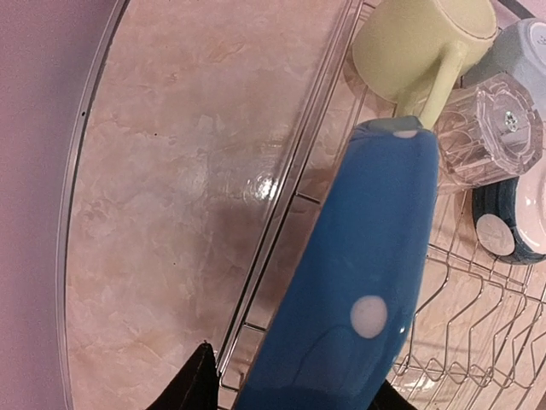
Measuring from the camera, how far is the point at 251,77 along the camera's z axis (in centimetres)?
24.7

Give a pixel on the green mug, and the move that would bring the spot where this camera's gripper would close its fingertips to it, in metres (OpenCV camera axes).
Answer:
(418, 43), offset (0.088, -0.150, 0.058)

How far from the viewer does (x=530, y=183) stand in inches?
6.91

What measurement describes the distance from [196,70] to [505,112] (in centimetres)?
24.4

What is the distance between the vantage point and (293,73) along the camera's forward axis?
0.819 feet

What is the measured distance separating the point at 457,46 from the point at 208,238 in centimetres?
22.7

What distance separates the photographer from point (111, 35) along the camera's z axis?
0.830ft

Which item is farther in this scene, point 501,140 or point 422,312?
point 422,312

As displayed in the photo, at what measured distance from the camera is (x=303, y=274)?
63mm

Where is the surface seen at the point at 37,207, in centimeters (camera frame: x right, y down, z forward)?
(-23.0, 0.1, 23.2)

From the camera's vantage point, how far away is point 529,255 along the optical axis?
18.2cm

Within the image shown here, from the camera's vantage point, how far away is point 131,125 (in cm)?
24.1

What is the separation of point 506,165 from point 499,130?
0.071ft

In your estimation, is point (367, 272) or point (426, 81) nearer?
point (367, 272)

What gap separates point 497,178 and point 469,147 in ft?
0.102

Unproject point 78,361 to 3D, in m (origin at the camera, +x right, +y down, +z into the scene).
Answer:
(-0.202, 0.161, 0.236)

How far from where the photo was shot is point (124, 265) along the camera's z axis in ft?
0.788

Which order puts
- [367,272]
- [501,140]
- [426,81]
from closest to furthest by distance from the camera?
[367,272] → [501,140] → [426,81]

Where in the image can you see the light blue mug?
[525,43]
